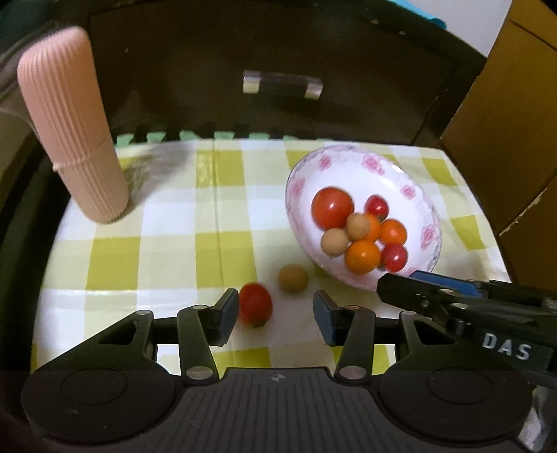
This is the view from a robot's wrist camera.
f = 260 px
Between pixel (209,415) and the worktop seen at (167,223), the lens is nearest to pixel (209,415).
In camera coordinates, pixel (287,338) has a depth of twenty-one centimetres.
The direct distance between pixel (467,217) and pixel (209,415) works out to forty-one centimetres.
In this image, the depth of pixel (117,116) is roughly twenty-seven centimetres.
The camera is separated from pixel (356,382) by six centimetres.
From the viewpoint of this photo, pixel (97,55) is nineteen centimetres away.
